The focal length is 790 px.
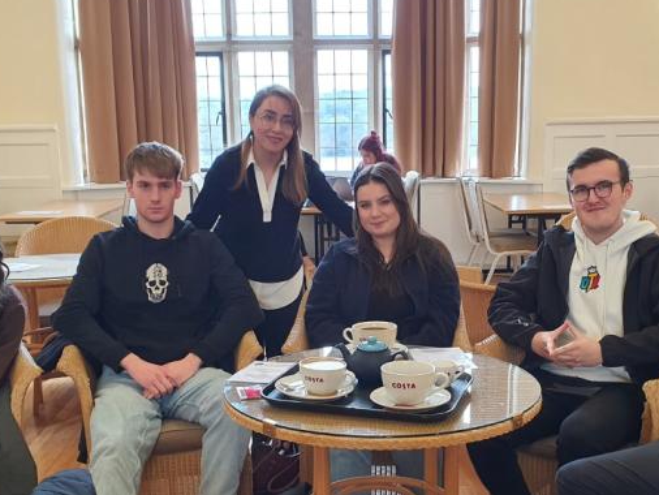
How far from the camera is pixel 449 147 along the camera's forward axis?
20.4ft

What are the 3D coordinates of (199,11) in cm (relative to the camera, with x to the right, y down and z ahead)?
(-103, -188, 661)

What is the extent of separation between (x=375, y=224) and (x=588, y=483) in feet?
2.87

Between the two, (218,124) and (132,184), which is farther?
(218,124)

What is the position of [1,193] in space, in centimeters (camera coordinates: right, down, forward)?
(-245, -39, 609)

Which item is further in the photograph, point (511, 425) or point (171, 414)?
point (171, 414)

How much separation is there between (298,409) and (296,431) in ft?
0.35

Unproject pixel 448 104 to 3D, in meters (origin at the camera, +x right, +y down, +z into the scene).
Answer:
(0.92, -1.09, 6.18)

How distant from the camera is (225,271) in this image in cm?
237

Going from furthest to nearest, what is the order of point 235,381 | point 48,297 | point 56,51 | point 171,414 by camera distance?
point 56,51
point 48,297
point 171,414
point 235,381

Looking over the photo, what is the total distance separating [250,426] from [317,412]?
13cm

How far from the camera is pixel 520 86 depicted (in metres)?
6.21

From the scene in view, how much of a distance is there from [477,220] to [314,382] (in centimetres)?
405

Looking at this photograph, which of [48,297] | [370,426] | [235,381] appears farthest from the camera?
[48,297]

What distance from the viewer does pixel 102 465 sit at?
1.94 meters

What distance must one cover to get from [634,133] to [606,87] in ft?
1.34

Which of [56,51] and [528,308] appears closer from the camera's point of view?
[528,308]

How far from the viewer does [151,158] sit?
226 centimetres

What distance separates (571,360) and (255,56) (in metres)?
5.15

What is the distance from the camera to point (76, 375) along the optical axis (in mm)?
2099

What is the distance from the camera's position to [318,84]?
6.64 meters

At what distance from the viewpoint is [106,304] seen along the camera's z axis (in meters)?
2.30

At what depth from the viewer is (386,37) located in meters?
6.58
